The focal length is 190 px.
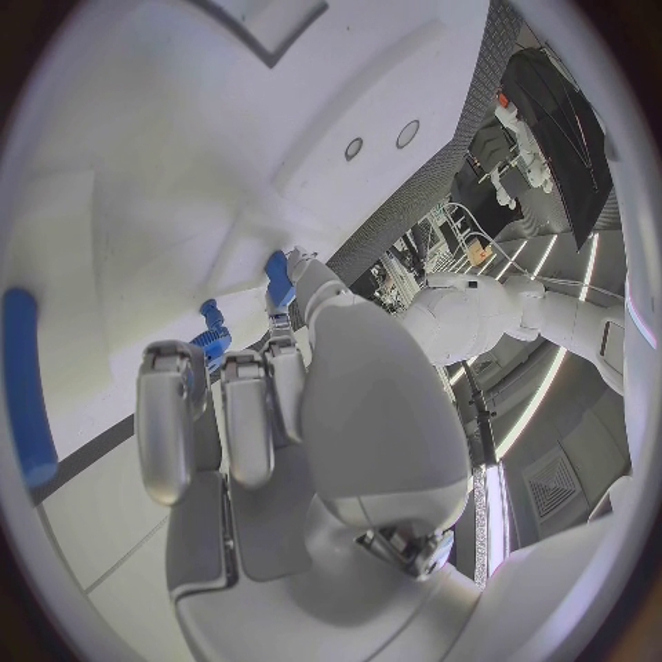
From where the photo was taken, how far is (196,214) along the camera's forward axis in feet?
0.203

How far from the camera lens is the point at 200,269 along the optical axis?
0.294 feet

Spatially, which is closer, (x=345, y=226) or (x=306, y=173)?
(x=306, y=173)

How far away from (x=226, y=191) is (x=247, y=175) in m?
0.010

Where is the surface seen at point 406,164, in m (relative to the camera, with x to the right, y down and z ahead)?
(0.074, -0.122, 0.135)

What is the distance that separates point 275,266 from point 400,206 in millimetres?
245

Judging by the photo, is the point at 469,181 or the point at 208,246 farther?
the point at 469,181

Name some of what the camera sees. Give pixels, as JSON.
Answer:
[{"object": "long blue bar", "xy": [26, 386]}, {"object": "white task board", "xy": [124, 166]}, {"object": "black table", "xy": [457, 138]}]

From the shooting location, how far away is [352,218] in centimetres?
17.5

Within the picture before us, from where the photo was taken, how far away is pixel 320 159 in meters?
0.080

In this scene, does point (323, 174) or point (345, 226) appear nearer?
point (323, 174)

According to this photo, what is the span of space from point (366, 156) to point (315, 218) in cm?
5.1

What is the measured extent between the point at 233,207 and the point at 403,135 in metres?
0.117

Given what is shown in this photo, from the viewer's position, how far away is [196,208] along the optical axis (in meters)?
0.060

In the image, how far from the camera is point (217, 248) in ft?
0.289

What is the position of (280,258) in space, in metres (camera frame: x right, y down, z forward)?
(-0.031, -0.041, 0.126)

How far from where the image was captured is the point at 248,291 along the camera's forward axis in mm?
156

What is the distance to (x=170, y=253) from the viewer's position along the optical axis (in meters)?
0.064
